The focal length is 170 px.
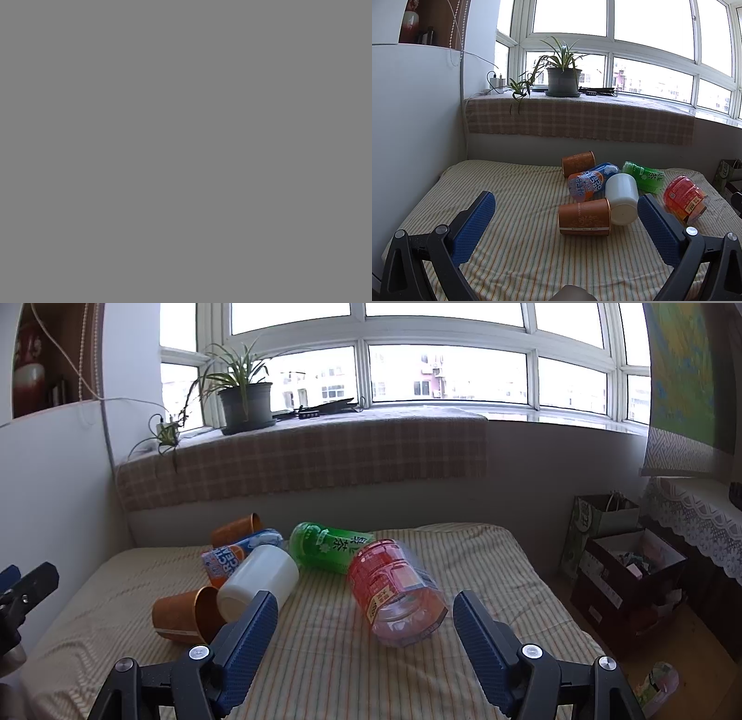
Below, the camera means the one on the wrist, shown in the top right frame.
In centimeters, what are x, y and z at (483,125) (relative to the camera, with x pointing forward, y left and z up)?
(60.3, 27.6, 9.1)

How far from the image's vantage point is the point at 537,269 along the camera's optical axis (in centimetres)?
21.3

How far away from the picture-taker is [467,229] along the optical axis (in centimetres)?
7.3

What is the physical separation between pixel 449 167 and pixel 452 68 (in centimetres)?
35.1

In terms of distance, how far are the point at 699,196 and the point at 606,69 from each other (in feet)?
3.877

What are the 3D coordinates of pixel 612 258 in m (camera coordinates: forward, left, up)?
(0.231, -0.088, -0.178)

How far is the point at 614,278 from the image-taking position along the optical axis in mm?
194

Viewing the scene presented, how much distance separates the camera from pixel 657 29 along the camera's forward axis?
1006mm

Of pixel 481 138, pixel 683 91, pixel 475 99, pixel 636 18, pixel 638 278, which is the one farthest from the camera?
pixel 683 91

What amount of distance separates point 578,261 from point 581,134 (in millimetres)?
431

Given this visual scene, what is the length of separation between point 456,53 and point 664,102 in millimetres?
1442

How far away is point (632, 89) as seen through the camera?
1.239 m

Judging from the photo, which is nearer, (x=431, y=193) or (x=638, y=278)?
(x=638, y=278)

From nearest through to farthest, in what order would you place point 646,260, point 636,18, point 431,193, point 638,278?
point 638,278 < point 646,260 < point 431,193 < point 636,18

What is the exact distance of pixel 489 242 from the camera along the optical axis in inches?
9.89

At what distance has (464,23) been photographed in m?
0.429

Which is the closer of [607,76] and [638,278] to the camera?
[638,278]

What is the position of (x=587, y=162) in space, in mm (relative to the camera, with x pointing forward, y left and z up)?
(441, -79, -30)

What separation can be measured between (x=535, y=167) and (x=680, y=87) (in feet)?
4.847

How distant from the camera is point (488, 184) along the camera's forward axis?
1.374ft

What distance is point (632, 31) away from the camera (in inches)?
41.40

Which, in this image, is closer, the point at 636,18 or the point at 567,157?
the point at 567,157

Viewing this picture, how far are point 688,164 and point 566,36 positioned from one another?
46.24 inches
